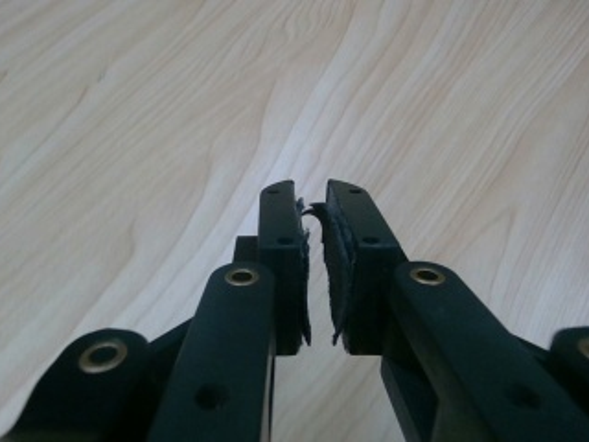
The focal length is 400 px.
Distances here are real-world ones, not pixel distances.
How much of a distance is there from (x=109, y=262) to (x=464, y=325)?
15.3 cm

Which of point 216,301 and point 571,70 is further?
point 571,70

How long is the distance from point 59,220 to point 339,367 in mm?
144

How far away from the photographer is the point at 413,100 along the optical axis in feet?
0.678

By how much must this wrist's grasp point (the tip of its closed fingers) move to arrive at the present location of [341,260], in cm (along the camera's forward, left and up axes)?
(-2.5, -0.4, -0.7)

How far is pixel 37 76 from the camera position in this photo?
24.4 cm

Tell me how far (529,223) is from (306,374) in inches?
4.30

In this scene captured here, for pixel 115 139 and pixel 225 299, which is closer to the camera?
pixel 225 299

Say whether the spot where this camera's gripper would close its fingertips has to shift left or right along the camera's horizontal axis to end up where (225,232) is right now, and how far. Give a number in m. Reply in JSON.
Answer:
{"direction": "left", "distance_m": 0.037}

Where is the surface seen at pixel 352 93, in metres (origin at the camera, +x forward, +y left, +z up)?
(0.213, -0.031, 0.068)

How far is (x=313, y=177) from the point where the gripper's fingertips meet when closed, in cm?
7.8

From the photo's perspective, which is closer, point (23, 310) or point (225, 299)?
point (225, 299)

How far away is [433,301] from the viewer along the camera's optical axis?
6.8 cm

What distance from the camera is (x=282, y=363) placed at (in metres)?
0.145

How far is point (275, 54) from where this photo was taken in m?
0.235

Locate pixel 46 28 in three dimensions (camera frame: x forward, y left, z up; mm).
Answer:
(270, 172, 134)

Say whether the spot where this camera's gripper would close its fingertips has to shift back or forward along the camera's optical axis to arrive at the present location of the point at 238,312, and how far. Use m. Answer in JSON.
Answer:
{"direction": "back", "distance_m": 0.045}

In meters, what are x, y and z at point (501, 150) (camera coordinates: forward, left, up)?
(0.186, -0.095, 0.033)

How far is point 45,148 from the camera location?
0.211 m

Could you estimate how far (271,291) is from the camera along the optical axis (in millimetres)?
72

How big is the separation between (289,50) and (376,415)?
19.7 cm

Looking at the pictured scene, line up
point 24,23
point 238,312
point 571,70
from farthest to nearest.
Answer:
point 24,23, point 571,70, point 238,312

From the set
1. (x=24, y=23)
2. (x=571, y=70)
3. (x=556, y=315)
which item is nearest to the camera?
(x=556, y=315)

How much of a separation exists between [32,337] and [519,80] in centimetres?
25.7

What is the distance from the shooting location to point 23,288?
0.168 meters

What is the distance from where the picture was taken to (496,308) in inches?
5.89

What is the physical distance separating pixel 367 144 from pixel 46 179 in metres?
0.162
